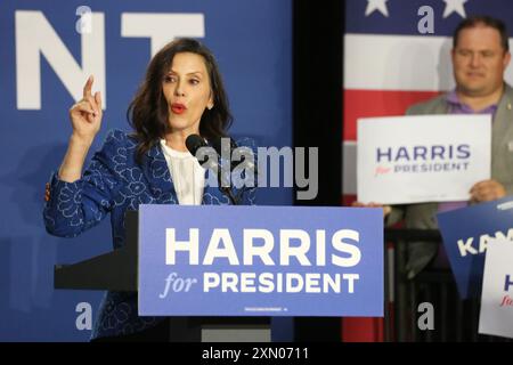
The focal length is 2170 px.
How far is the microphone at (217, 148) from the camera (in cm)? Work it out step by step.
Edge pixels: (219, 136), (255, 175)
Real span across the line of sight ≈ 18.3 cm
Apparent span = √((255 − 219)² + (175 − 136)²) = 53 px
Depth = focal length × real span ÷ apparent span = 2170 × 18.3 ÷ 53 = 749.3 cm
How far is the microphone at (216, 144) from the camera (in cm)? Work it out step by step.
Edge pixels: (185, 139), (236, 202)
Real span across the line of sight ≈ 27.6 cm
Apparent span = √((236 − 185)² + (202 − 139)²) = 81 px
Depth = focal length × real span ÷ apparent span = 2170 × 27.6 ÷ 81 = 739.4 cm
